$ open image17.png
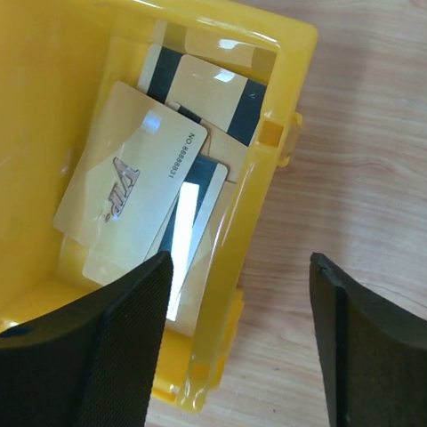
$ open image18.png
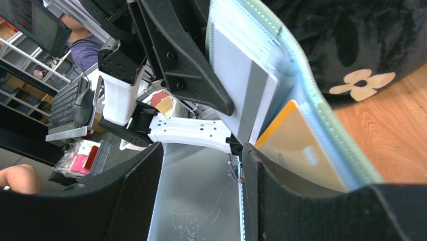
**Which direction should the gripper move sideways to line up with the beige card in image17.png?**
left

